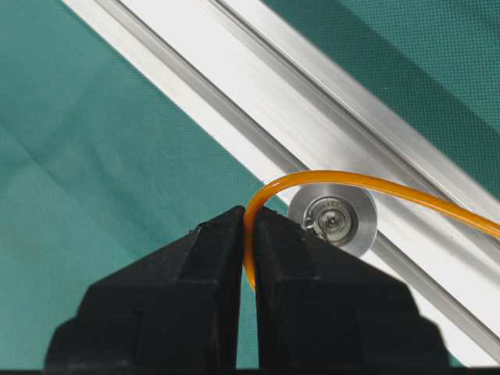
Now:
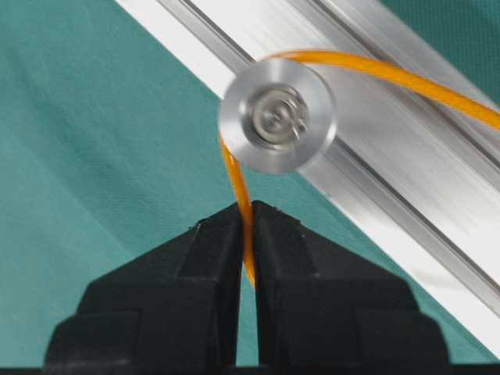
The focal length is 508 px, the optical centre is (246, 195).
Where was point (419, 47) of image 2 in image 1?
[441, 156]
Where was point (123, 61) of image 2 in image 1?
[187, 156]
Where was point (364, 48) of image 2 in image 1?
[396, 155]
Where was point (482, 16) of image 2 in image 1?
[491, 120]
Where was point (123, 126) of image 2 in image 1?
[185, 209]
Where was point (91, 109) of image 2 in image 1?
[158, 196]
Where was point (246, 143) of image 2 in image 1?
hidden
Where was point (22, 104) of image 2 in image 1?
[98, 191]
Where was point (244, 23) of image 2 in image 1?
[296, 134]
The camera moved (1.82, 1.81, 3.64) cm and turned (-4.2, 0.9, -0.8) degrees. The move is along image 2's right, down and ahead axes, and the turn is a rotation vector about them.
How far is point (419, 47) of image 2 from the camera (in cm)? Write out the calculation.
Match in image 1: (441, 156)
Lens distortion: small
Without the rotation = (441, 156) rotated by (4.2, -0.9, 0.8) degrees = (434, 121)
Parallax in y = 121 - 47 = 74 px
Pixels from centre = 121 - 195 = -74 px
Depth = (focal length * move down - pixels from centre * move ahead) / parallax = (508 * 1.81 - (-74) * 3.64) / 74 = (919.48 - (-269.36)) / 74 = 1188.84 / 74 = 16.1 cm
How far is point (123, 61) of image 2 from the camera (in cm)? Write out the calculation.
Match in image 1: (187, 156)
Lens distortion: small
Without the rotation = (187, 156) rotated by (4.2, -0.9, 0.8) degrees = (179, 117)
Parallax in x = 179 - 123 = 56 px
Pixels from centre = 179 - 246 = -67 px
Depth = (focal length * move right - pixels from centre * move ahead) / parallax = (508 * 1.82 - (-67) * 3.64) / 56 = (924.56 - (-243.88)) / 56 = 1168.44 / 56 = 20.9 cm
